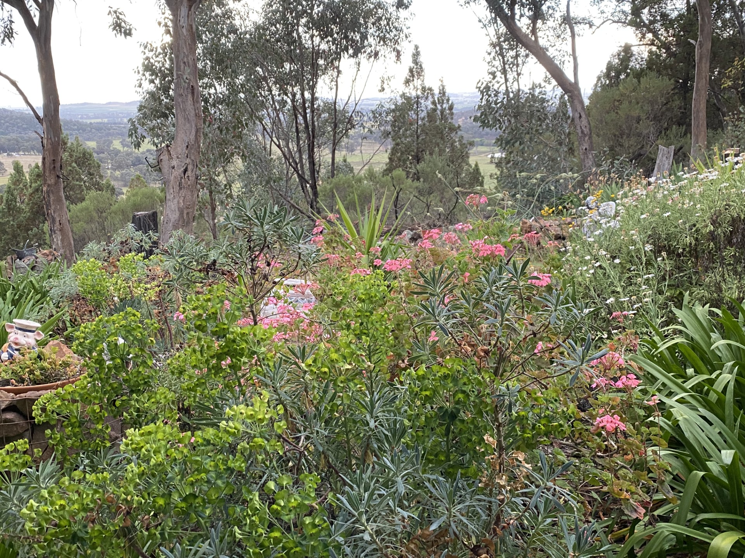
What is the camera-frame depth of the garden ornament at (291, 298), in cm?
348.6
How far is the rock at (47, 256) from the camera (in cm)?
677.7
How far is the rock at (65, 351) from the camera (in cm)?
317.0
